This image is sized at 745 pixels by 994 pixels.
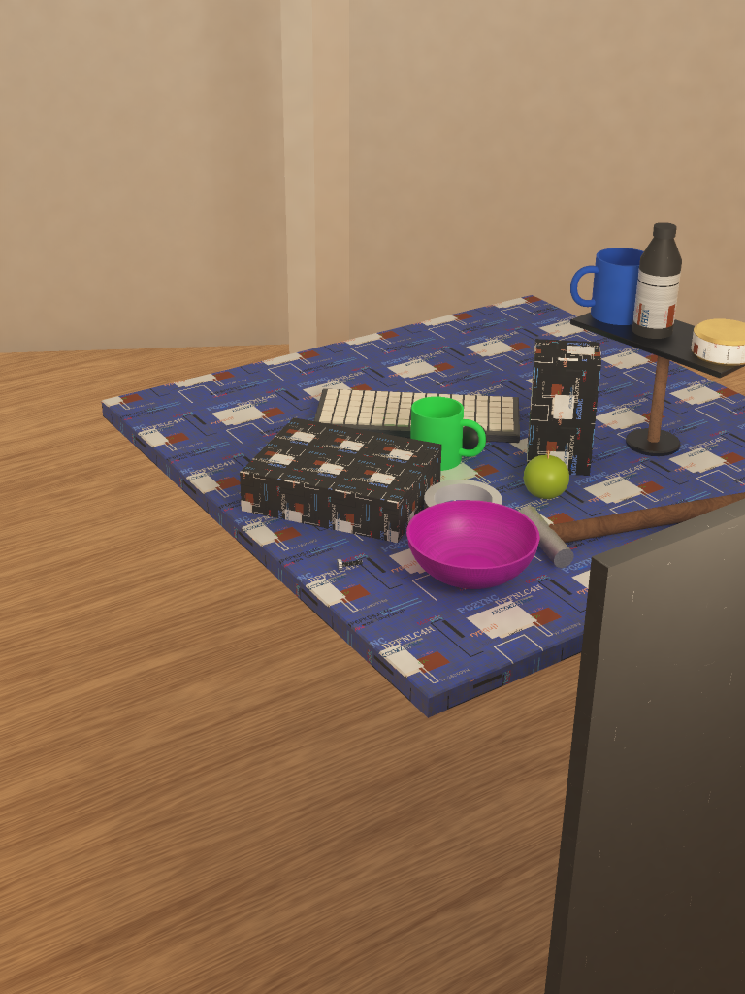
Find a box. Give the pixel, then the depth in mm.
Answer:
(565, 402), 1740 mm

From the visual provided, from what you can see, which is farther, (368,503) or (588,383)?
(588,383)

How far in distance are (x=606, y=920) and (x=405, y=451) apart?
2.224ft

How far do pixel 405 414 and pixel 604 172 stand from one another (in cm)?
220.6

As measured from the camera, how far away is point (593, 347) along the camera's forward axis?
1740mm

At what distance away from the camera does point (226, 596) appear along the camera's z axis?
2806 mm

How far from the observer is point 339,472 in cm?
166.9

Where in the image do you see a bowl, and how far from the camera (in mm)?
[472, 543], 1613 mm

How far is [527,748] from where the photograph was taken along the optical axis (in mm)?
2381

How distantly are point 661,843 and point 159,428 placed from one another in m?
0.97

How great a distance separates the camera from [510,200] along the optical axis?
3.86 m

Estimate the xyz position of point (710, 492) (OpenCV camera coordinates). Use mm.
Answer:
(456, -6, 1752)

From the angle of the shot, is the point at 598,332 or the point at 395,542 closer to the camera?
the point at 395,542

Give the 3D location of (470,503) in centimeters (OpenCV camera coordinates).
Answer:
(12.2, 0.8, 161.5)

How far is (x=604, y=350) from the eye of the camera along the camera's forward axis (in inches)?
85.47

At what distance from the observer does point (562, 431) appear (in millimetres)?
1761

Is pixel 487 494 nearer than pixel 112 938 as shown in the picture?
Yes

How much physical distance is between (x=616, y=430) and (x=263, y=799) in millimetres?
900

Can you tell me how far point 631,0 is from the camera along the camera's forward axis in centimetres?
361.5
